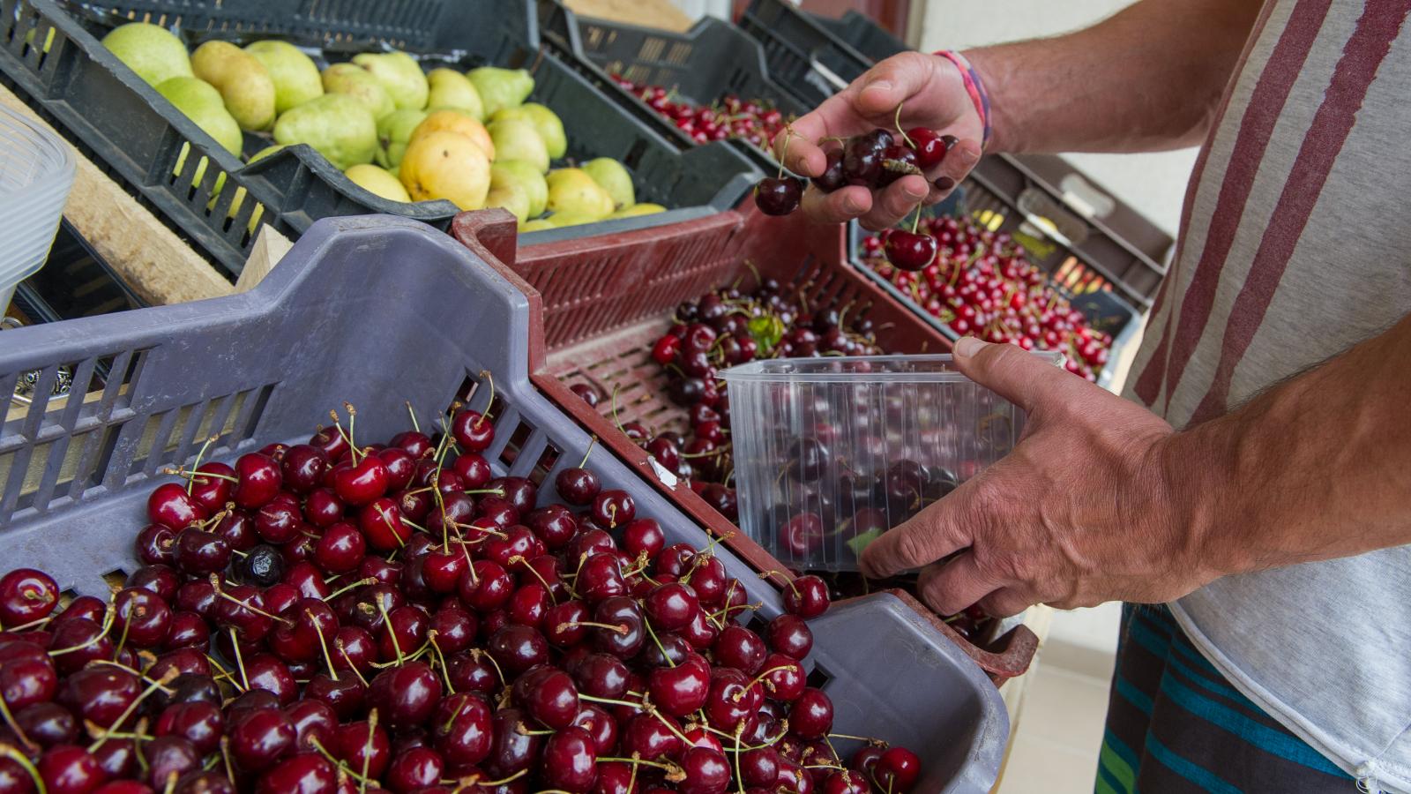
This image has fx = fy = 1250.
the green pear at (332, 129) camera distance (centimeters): 86.9
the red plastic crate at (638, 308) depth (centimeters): 88.9
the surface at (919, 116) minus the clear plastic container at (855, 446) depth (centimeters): 10.6
